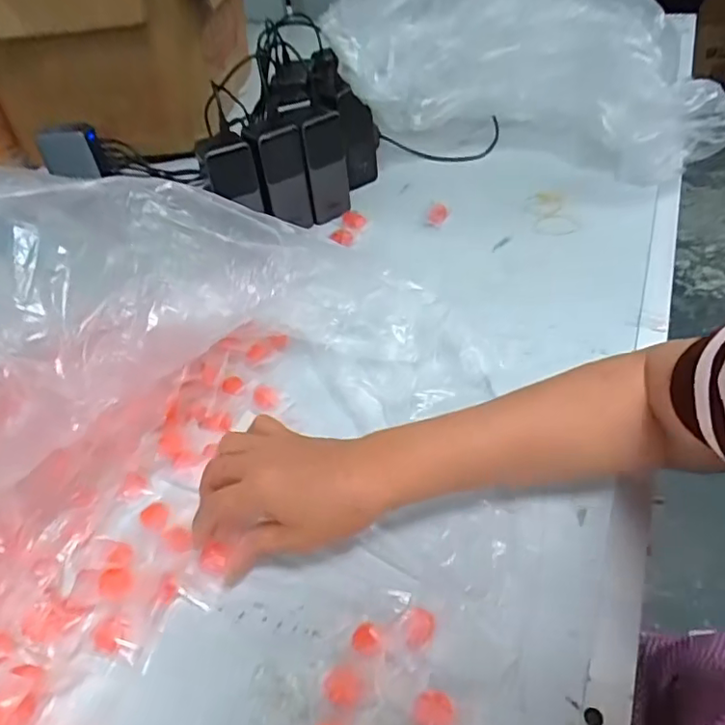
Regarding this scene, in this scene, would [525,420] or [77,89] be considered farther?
[77,89]

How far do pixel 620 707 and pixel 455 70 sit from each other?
82.1 centimetres

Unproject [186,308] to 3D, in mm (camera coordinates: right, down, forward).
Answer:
(-118, -36, 393)

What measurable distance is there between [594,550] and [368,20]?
777 mm

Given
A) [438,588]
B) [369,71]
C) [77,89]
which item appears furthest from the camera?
[77,89]

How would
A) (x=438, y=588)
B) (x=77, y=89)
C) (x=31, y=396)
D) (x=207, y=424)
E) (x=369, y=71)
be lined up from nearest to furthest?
1. (x=31, y=396)
2. (x=438, y=588)
3. (x=207, y=424)
4. (x=369, y=71)
5. (x=77, y=89)

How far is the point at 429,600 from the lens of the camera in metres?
0.378

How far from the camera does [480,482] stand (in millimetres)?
382

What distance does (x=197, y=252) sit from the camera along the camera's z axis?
1.342 feet

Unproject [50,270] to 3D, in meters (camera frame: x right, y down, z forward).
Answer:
(-0.198, -0.058, 0.371)

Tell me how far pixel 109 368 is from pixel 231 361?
0.634 feet

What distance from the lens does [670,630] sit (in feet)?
3.231

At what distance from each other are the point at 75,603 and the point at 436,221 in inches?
22.90

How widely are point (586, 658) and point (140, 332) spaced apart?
0.337 metres

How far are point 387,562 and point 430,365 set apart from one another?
19.3 cm

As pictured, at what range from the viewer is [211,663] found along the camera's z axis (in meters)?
0.363

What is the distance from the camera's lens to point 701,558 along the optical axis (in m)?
1.030

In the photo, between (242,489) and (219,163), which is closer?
(242,489)

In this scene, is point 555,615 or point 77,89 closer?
point 555,615

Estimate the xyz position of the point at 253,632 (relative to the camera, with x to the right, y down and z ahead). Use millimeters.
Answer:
(-70, 173, 374)

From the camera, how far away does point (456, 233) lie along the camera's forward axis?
0.731 m

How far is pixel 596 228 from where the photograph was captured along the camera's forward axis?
706 millimetres

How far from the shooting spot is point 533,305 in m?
0.590
